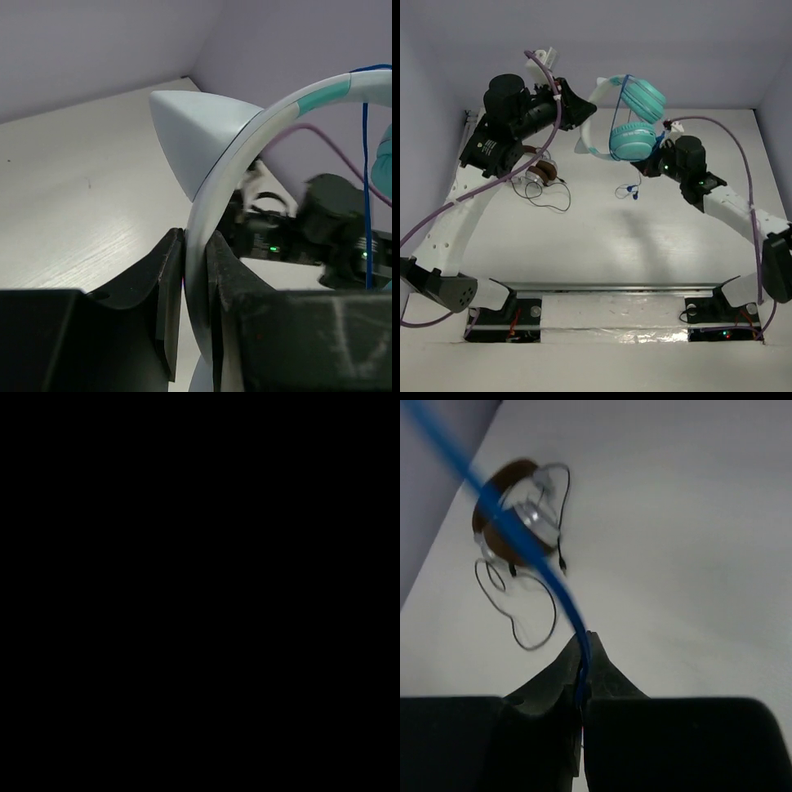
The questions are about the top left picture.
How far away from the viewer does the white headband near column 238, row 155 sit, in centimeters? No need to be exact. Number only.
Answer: 12
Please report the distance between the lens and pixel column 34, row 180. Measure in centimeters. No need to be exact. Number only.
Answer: 59
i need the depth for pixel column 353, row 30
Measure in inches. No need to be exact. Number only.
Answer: 25
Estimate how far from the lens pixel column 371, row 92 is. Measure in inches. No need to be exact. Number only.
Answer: 5
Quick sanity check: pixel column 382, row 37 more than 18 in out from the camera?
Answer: Yep.
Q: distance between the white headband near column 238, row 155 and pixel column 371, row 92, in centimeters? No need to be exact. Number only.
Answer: 6
